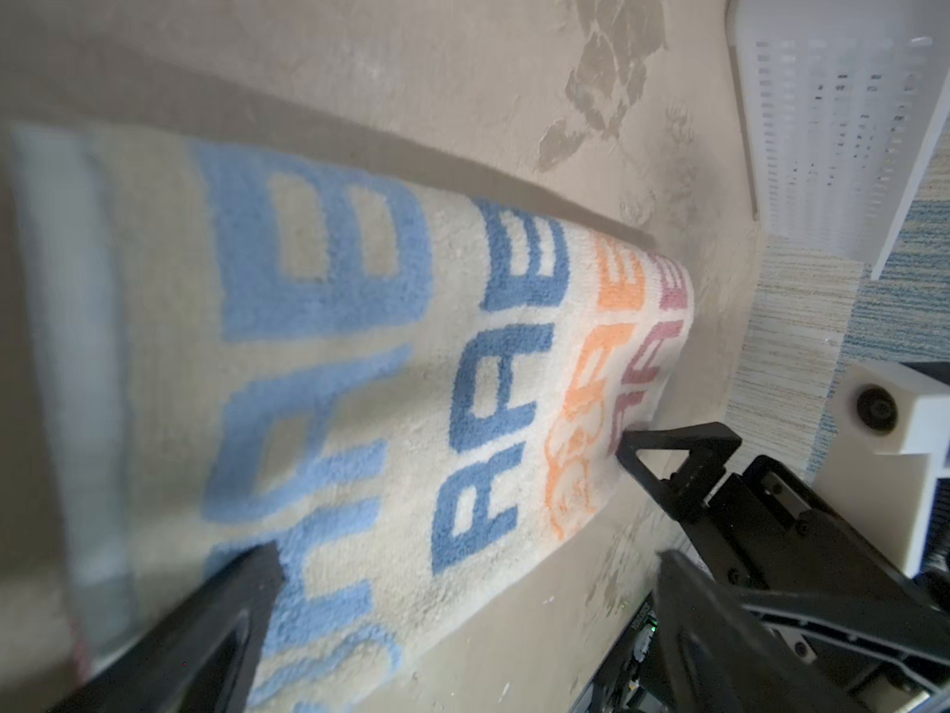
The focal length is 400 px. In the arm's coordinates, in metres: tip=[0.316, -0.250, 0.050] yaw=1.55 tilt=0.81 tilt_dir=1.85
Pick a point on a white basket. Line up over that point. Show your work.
White basket: at (851, 70)
Going straight down, the gripper lands at: (392, 519)
Error right in the picture ≈ 0.281 m
Error up in the picture ≈ 0.158 m
Picture right, in the arm's axes = (cos(yaw), sin(yaw)) = (cos(1.55), sin(1.55)) = (0.021, 1.000)
Picture up, in the arm's axes = (-sin(yaw), cos(yaw)) = (-1.000, 0.021)
Move = error right × picture right + error up × picture up = 0.281 × (0.021, 1.000) + 0.158 × (-1.000, 0.021) = (-0.152, 0.284) m
Target = tip + move = (0.316, -0.250) + (-0.152, 0.284) = (0.164, 0.034) m
Length of the move = √((-0.152)² + 0.284²) = 0.322 m
Lined up to begin with (within 0.02 m)? 0.322 ≥ 0.02, so no
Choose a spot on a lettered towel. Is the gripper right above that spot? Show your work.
Lettered towel: at (352, 365)
Going straight down, the gripper lands at: (392, 519)
Error right in the picture ≈ -0.012 m
Error up in the picture ≈ 0.047 m
Picture right, in the arm's axes = (cos(yaw), sin(yaw)) = (cos(1.55), sin(1.55)) = (0.021, 1.000)
Picture up, in the arm's axes = (-sin(yaw), cos(yaw)) = (-1.000, 0.021)
Move = error right × picture right + error up × picture up = -0.012 × (0.021, 1.000) + 0.047 × (-1.000, 0.021) = (-0.047, -0.011) m
Target = tip + move = (0.316, -0.250) + (-0.047, -0.011) = (0.269, -0.261) m
Length of the move = √((-0.047)² + (-0.011)²) = 0.048 m
Lined up (within 0.02 m)? 0.048 ≥ 0.02, so no
